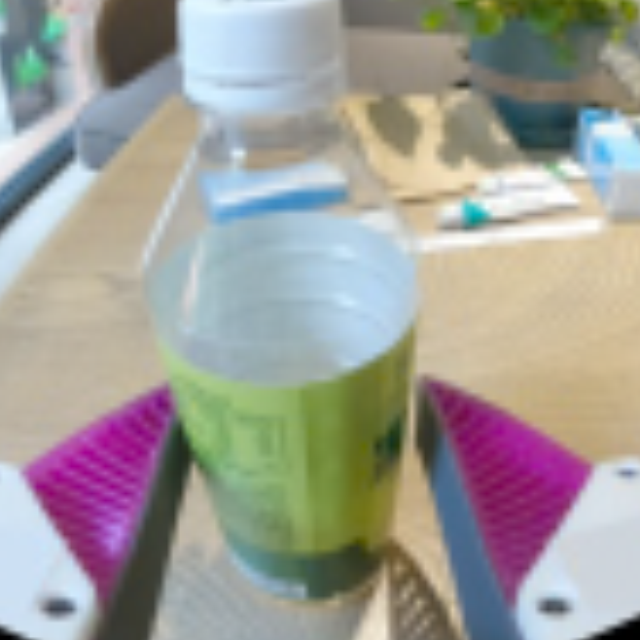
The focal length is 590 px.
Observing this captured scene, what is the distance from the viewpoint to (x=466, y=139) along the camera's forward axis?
0.464m

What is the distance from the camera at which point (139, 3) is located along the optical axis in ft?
3.735

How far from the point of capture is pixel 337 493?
13.1 centimetres

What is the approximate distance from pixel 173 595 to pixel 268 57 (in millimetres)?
216

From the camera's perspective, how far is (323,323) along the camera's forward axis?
10.3cm

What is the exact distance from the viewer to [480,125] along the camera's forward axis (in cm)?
46.7

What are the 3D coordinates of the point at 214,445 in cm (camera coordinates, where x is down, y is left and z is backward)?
(2.7, 2.2, -12.2)

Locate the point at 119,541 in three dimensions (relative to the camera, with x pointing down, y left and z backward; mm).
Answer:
(39, 33, -92)

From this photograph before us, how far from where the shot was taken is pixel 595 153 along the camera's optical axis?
42.3 cm

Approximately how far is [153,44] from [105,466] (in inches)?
52.25

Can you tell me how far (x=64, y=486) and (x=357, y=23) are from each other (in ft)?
4.961

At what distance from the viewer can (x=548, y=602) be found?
0.076 metres

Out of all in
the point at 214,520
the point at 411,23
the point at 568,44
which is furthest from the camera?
the point at 411,23

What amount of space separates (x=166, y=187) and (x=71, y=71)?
3.648 feet

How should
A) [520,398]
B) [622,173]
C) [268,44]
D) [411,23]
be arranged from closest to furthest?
[268,44], [520,398], [622,173], [411,23]

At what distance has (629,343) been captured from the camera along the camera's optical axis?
1.030 ft

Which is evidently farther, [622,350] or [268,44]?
[622,350]

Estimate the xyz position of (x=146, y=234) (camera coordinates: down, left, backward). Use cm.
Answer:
(-5.8, 12.6, -41.7)

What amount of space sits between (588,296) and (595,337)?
3.6 centimetres

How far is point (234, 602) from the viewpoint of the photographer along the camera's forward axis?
0.221 meters

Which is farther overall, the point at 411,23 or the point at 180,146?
the point at 411,23

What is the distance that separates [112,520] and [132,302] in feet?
0.916

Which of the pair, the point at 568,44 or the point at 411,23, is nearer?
the point at 568,44
